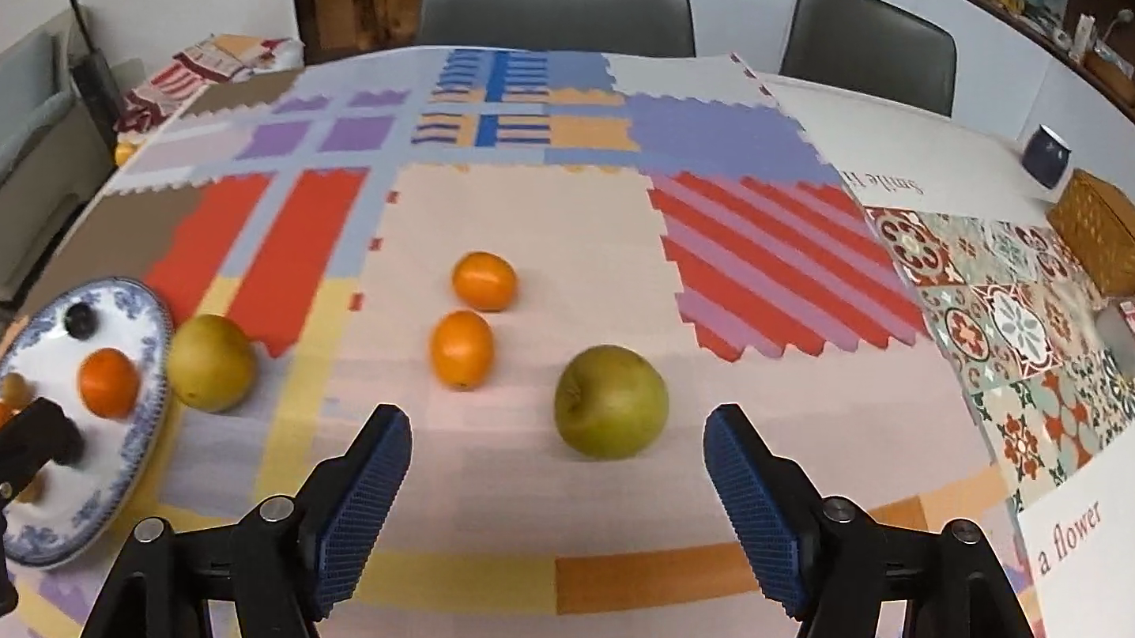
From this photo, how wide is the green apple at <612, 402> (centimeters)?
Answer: 4.6 cm.
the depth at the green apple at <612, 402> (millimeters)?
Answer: 181 mm.
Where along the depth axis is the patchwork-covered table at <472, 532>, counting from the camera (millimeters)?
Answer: 179 mm.
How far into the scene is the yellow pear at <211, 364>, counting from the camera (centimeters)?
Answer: 18.1 cm.
